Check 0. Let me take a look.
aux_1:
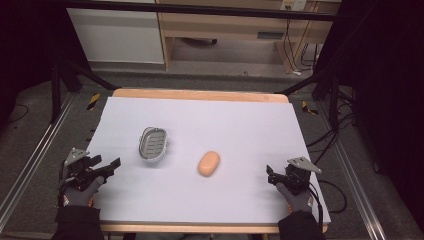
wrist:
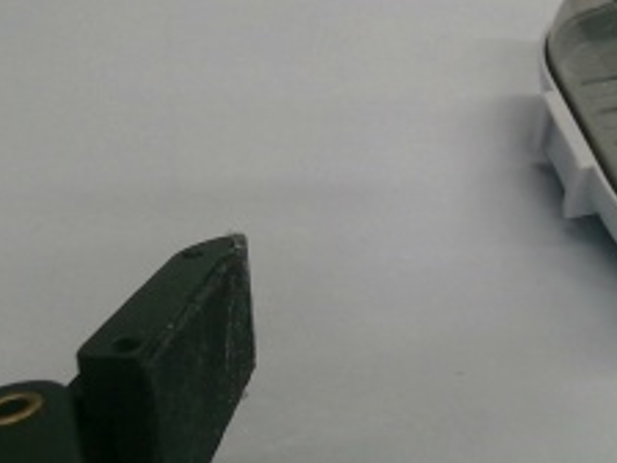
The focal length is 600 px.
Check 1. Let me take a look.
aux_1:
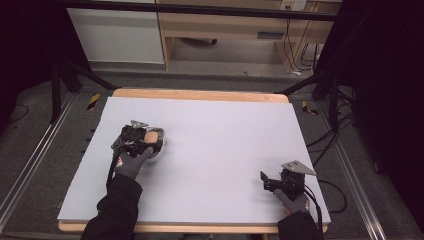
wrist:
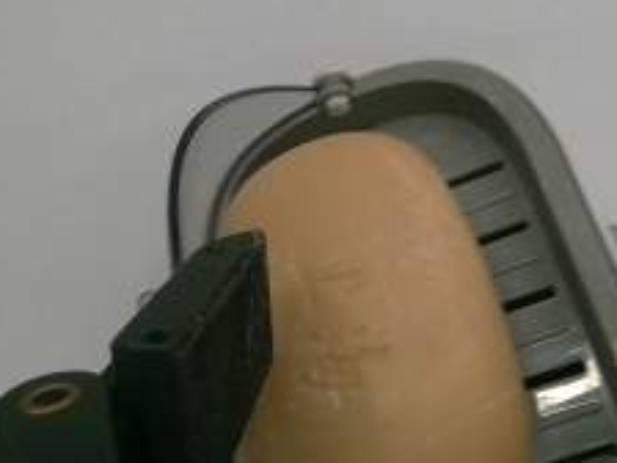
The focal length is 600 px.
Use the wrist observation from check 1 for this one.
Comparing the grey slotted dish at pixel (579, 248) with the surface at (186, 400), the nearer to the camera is the surface at (186, 400).
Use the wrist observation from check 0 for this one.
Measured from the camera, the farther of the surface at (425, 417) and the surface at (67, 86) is the surface at (67, 86).
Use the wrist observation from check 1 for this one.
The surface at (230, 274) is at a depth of 8.4 cm.
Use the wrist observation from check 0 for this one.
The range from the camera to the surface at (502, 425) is 15.3 cm.
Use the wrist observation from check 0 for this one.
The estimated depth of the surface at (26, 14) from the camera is 24.5 cm.
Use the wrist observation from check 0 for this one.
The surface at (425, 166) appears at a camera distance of 21.2 cm.
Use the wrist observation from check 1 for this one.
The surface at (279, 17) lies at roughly 22.6 cm from the camera.
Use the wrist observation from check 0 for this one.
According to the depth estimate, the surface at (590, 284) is 18.4 cm from the camera.
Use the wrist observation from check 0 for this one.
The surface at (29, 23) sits 24.2 cm from the camera.
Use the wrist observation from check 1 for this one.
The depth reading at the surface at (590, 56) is 20.8 cm.
